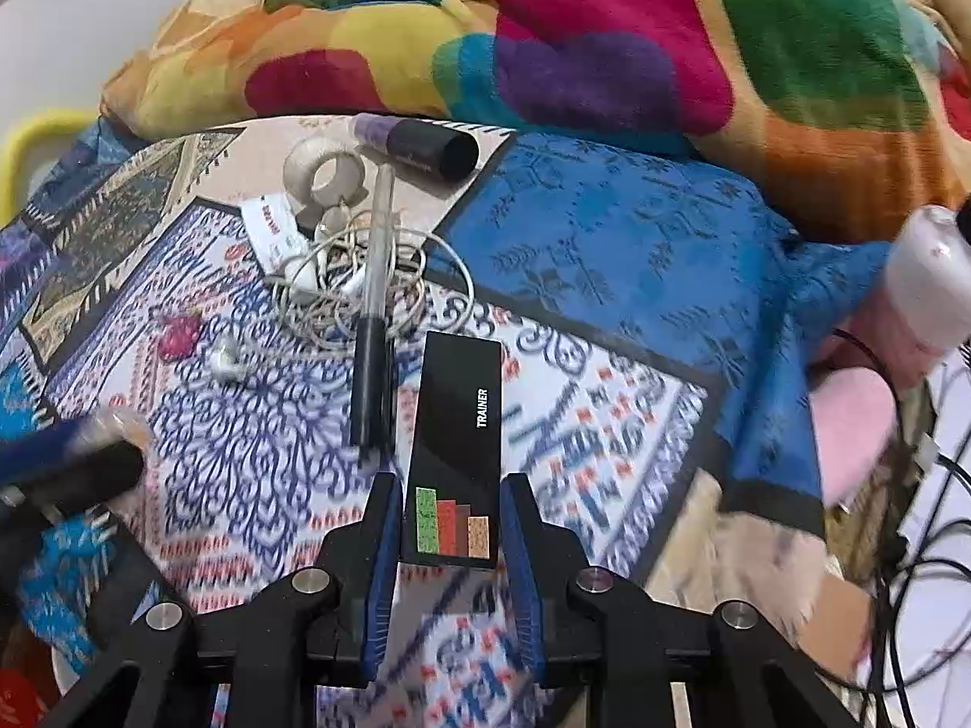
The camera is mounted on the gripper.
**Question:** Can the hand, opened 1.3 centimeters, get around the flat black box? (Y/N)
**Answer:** N

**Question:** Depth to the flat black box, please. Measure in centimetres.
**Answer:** 13 centimeters

